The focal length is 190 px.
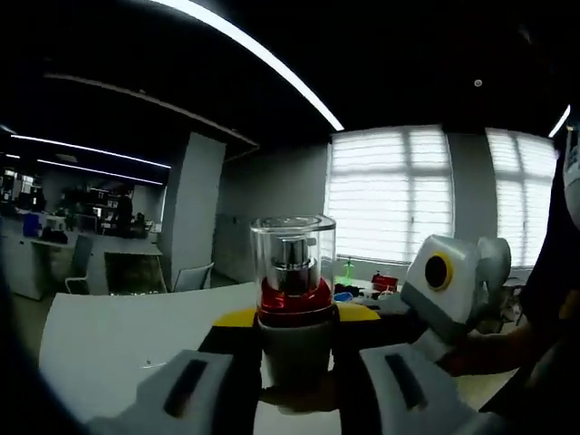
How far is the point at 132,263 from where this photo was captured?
264.0 centimetres

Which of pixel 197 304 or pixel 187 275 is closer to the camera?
pixel 197 304

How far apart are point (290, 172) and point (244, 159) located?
51.89 inches

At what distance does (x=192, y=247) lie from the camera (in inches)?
105.90

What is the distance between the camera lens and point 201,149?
8.847 feet

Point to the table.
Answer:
(108, 334)

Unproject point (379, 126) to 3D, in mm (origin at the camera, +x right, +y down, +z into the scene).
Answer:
(1209, -1286, 2317)

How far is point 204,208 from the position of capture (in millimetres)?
2856

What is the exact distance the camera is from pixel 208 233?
116.55 inches

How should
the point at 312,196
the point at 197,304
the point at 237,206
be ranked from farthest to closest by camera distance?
1. the point at 237,206
2. the point at 312,196
3. the point at 197,304

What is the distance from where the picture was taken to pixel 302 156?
302.5 cm

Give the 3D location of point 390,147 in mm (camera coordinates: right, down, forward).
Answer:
(1313, -952, 2267)

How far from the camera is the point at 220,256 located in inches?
144.66

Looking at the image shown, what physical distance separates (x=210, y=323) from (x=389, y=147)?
271.3 centimetres

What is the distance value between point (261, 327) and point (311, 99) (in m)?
2.114

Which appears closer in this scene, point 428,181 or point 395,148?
point 428,181

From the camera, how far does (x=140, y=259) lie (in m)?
2.787

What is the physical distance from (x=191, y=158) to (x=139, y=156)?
2.515 m
